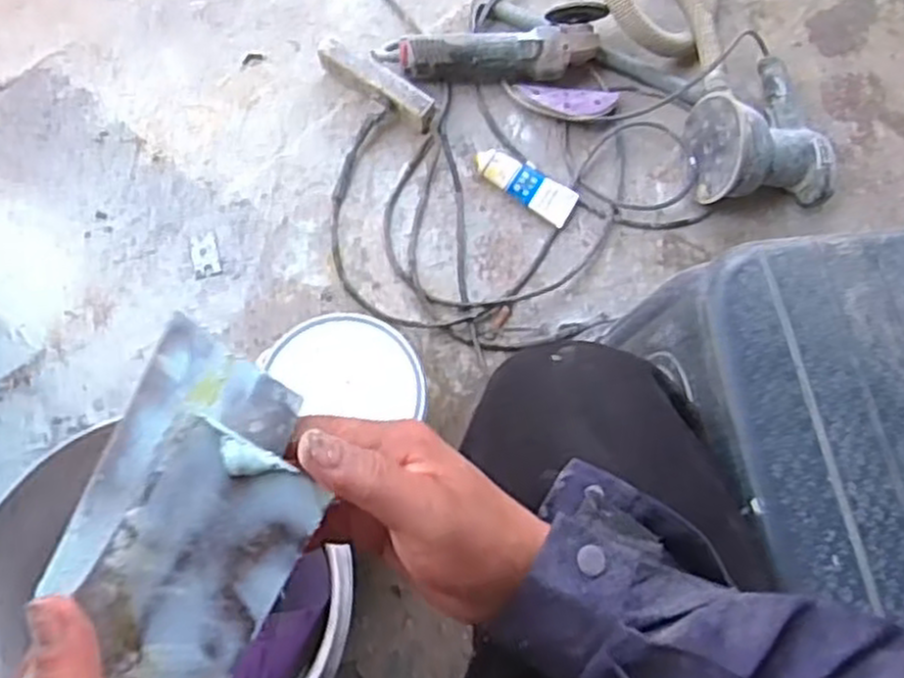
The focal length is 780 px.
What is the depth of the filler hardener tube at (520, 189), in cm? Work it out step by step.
Opposite edges: (475, 155), (572, 213)
Real size ≈ 14.5 cm
Apparent size = √((572 - 475)² + (213 - 155)²) = 113 px
Distance = focal length · real size / apparent size = 780 · 14.5 / 113 = 100.1 cm
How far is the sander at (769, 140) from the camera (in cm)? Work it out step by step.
Opposite edges: (762, 56), (761, 191)
Real size ≈ 17.7 cm
Apparent size = √((762 - 761)² + (191 - 56)²) = 135 px
Distance = focal length · real size / apparent size = 780 · 17.7 / 135 = 102.3 cm
